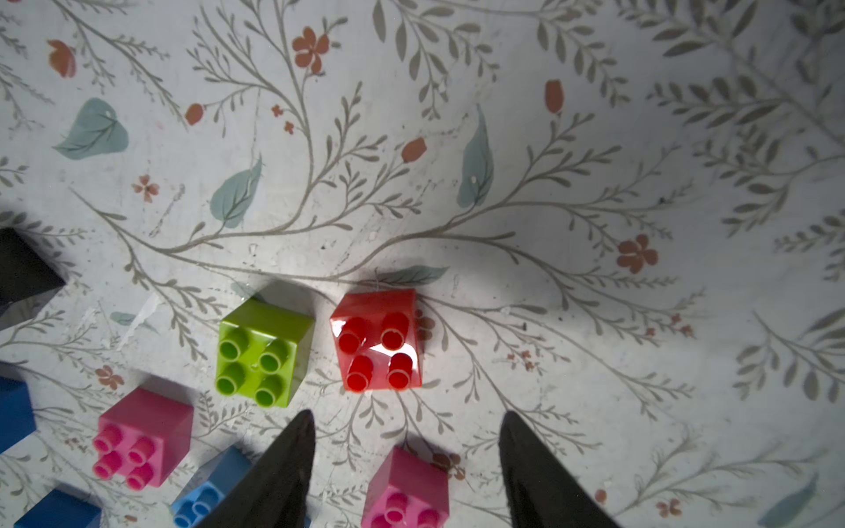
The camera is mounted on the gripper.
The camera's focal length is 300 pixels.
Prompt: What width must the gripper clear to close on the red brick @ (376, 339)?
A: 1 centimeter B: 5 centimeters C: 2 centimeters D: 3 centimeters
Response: D

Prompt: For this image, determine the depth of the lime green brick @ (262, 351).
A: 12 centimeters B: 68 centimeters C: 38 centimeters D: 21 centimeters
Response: A

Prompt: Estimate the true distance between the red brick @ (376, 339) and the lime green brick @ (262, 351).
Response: 5 centimeters

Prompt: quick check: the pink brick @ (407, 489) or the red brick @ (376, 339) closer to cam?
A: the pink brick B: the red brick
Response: B

